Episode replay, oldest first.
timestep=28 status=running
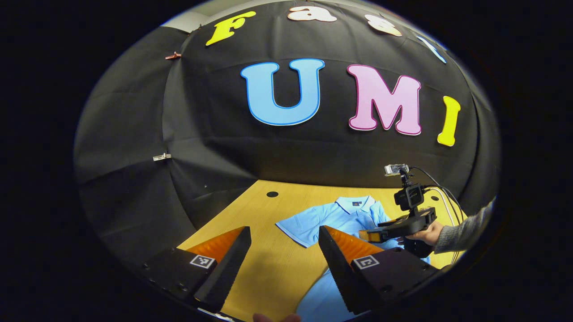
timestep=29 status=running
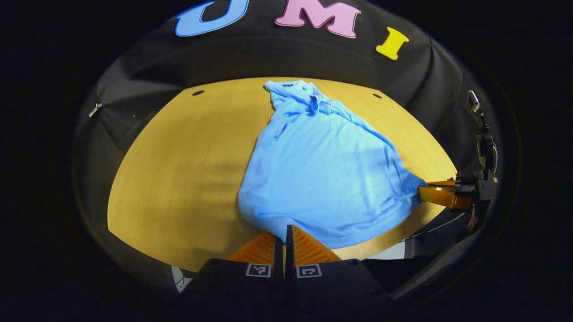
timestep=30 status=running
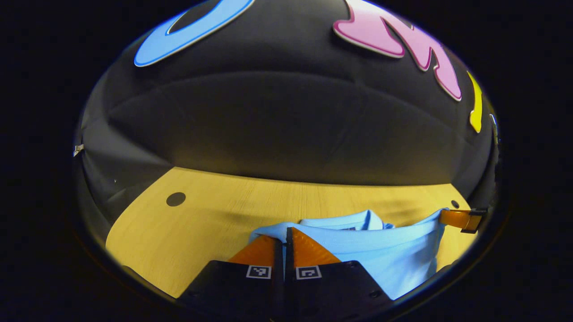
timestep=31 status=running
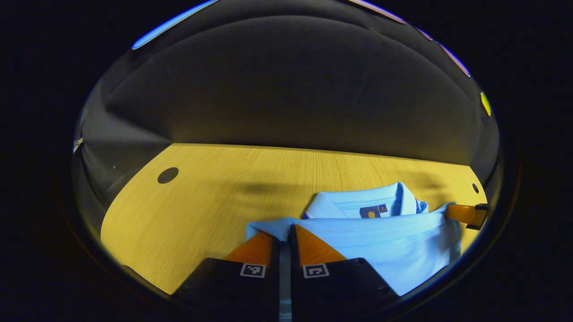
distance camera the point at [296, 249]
8.4 centimeters
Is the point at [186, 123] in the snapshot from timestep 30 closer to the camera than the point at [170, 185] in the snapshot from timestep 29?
no
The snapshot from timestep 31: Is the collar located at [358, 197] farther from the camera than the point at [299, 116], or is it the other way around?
the point at [299, 116]
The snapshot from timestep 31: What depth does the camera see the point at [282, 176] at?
21.5 centimeters
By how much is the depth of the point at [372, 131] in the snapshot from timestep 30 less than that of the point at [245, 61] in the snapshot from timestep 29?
23.3 centimeters
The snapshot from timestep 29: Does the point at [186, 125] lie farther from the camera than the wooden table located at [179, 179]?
yes
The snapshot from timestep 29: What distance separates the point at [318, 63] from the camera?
47.9 centimeters
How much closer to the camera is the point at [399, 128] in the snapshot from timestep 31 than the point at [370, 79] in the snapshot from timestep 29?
35.3 centimeters
